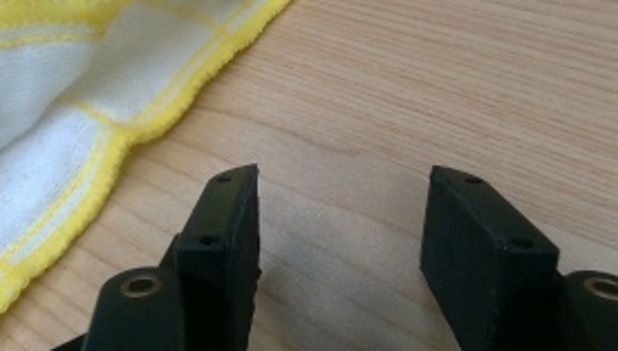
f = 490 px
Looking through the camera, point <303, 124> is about 13.5 cm away.
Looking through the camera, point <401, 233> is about 11.6 cm away.
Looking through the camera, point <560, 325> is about 6.4 cm away.
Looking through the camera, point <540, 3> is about 15.3 cm away.
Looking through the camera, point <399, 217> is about 11.8 cm away.
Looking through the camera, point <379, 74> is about 14.2 cm away.
